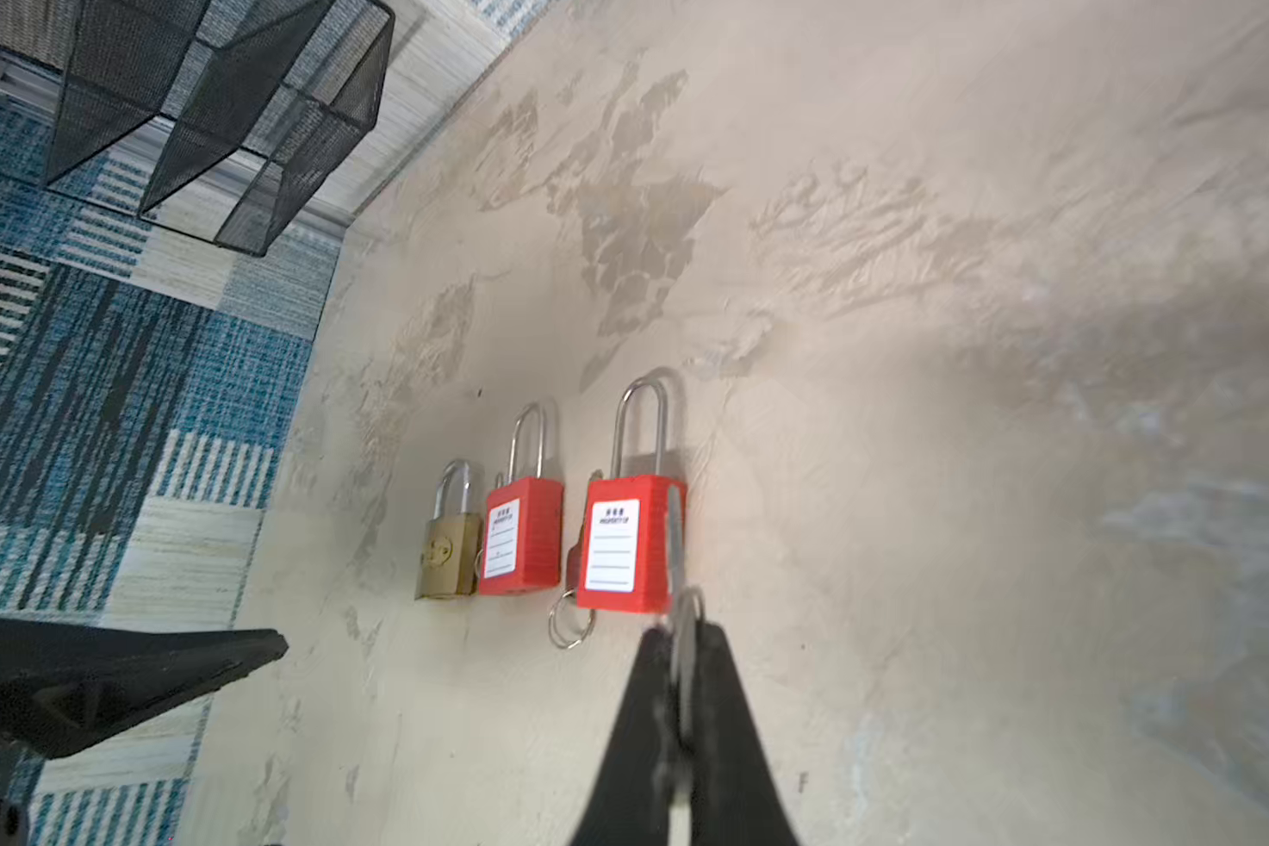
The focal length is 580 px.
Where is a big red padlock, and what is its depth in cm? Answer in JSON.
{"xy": [625, 535], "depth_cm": 21.8}
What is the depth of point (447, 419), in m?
0.396
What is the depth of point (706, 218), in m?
0.270
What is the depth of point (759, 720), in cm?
18.1
